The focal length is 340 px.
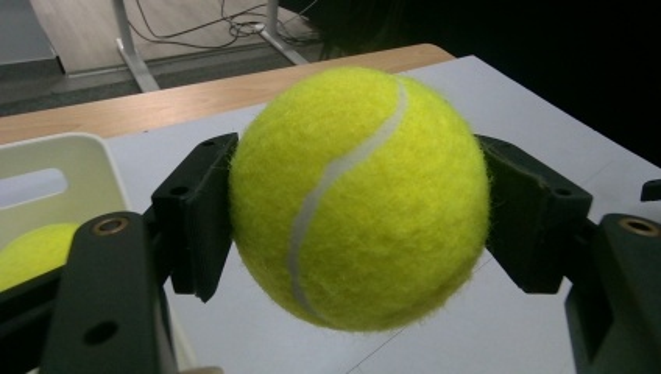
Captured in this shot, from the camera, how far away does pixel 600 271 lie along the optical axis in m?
0.066

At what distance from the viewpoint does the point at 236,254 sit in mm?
274

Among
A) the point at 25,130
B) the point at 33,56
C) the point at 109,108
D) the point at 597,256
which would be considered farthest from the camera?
the point at 33,56

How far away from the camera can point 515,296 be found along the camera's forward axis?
0.295m

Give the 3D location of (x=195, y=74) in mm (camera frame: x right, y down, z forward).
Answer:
(-686, -577, 1714)

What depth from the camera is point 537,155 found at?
462mm

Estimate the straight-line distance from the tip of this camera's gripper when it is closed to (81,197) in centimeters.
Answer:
21.3

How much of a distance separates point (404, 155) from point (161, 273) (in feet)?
0.199

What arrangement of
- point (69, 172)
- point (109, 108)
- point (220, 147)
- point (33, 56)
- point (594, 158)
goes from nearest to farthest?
point (220, 147), point (69, 172), point (109, 108), point (594, 158), point (33, 56)

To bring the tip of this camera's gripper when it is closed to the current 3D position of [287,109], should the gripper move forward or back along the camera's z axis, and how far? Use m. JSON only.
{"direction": "back", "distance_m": 0.026}

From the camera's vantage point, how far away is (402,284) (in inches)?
2.97

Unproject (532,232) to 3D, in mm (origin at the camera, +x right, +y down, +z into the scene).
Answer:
(48, 11, 81)

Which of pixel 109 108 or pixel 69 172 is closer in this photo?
pixel 69 172

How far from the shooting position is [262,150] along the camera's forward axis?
0.082 m

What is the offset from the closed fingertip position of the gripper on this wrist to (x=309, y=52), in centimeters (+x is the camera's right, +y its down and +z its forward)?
(-13.6, -83.8, 199.8)

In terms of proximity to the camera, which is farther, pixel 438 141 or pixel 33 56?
pixel 33 56

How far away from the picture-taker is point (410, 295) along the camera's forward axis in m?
0.077

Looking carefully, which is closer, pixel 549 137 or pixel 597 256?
pixel 597 256

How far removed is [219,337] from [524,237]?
21.2cm

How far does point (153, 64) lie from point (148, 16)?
58.1 cm

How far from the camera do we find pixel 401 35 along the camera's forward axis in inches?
63.98

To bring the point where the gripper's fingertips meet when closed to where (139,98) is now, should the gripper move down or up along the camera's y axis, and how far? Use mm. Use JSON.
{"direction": "up", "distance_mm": 107}

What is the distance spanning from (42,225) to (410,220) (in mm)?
261

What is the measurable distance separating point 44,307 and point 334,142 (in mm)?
68

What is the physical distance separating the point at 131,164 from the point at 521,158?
334 millimetres

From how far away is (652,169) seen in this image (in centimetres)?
48.9

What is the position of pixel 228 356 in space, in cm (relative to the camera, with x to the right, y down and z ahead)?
(-6.7, 11.2, 22.2)
